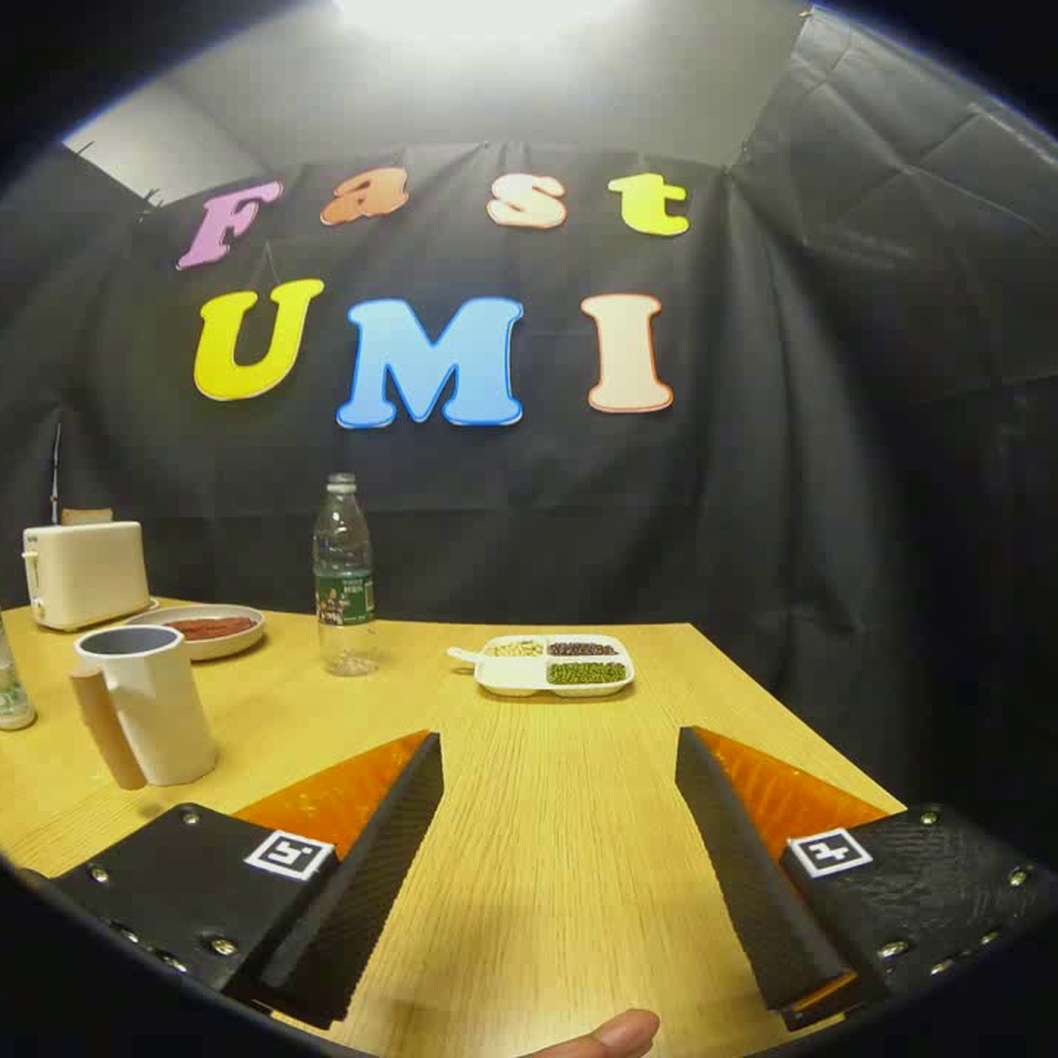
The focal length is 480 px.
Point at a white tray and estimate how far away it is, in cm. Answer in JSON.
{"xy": [513, 678], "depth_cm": 41.5}
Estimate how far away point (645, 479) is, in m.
0.865
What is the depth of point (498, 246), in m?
0.809
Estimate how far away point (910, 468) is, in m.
0.665
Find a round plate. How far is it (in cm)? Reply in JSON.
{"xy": [206, 648], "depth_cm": 40.8}
